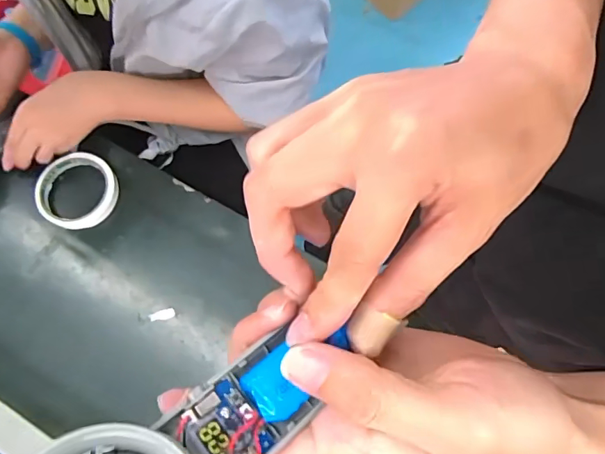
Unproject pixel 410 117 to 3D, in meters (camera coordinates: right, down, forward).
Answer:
(0.033, -0.033, 0.142)

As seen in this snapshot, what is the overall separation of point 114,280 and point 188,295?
8.7 cm

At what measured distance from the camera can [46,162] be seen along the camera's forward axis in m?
0.551

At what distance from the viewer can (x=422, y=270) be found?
17.1 centimetres

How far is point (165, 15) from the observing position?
435 mm

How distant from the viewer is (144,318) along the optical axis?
0.518m

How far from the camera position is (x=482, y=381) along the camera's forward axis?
0.154m

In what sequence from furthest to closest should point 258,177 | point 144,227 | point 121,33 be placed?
point 144,227, point 121,33, point 258,177

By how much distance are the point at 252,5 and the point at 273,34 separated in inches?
1.73

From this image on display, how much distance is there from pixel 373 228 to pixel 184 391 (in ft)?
0.301

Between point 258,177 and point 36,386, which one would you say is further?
point 36,386

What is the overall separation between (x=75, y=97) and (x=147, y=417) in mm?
351

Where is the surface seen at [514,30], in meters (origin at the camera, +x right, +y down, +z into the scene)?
(0.090, -0.084, 0.200)

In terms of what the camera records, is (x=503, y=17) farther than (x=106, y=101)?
No

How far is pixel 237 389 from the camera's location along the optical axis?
170mm

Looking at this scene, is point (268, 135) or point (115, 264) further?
point (115, 264)

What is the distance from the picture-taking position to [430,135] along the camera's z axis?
142 mm

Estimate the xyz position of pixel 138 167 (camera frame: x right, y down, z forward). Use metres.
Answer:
(-0.202, -0.073, 0.569)

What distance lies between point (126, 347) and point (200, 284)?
0.104 meters

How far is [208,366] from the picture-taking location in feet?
1.627

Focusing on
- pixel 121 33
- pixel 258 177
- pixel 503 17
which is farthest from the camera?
pixel 121 33

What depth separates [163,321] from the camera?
517 millimetres

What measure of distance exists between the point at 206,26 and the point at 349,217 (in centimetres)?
34.0
